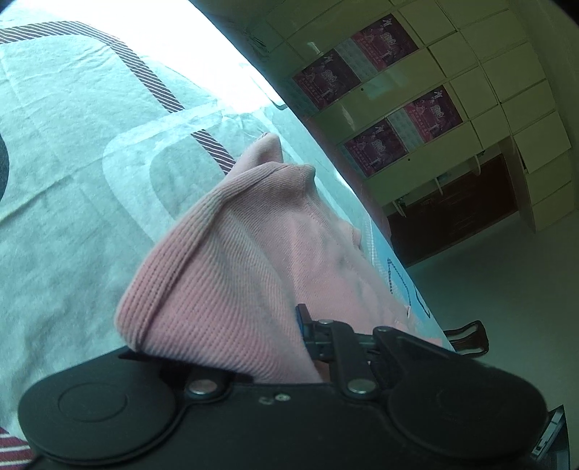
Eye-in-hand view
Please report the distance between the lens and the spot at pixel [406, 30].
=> Estimated at 151.8 cm.
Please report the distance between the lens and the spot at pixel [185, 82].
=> Estimated at 20.8 cm.
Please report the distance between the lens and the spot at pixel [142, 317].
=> Estimated at 6.9 cm.
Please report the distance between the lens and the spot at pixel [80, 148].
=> Estimated at 10.2 cm.
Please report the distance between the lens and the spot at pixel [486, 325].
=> Estimated at 202.0 cm.
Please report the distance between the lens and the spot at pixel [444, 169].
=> Estimated at 216.6 cm.
